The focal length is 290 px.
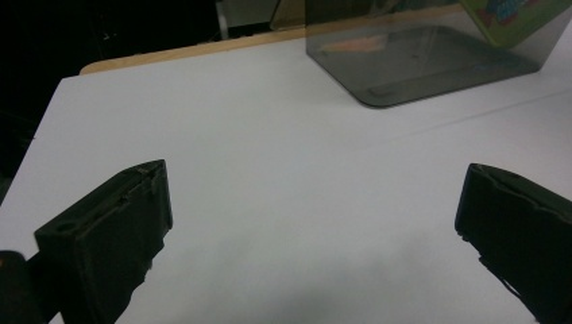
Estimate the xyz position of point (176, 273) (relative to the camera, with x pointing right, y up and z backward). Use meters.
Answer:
(-0.061, -0.061, -0.160)

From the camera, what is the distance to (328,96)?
29.3 centimetres

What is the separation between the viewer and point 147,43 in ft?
5.470

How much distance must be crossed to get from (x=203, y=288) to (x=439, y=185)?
16.4 centimetres

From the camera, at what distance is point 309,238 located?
0.571ft

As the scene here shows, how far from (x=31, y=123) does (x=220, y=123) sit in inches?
50.94

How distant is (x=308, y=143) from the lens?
239 millimetres

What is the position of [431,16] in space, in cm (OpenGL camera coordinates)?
(11.3, 11.3, -22.6)

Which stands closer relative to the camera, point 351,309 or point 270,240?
point 351,309

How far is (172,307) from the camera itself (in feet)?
0.483

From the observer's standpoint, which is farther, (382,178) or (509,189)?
(382,178)

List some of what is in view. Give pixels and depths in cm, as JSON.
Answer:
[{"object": "bin", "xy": [420, 74], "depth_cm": 26.0}]

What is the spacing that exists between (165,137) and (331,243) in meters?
0.170

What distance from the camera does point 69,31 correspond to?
108.4 cm

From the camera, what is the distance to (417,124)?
252mm

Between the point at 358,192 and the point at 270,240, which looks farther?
the point at 358,192

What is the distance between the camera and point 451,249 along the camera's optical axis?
0.540 ft

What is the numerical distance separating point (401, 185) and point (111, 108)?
27.9cm
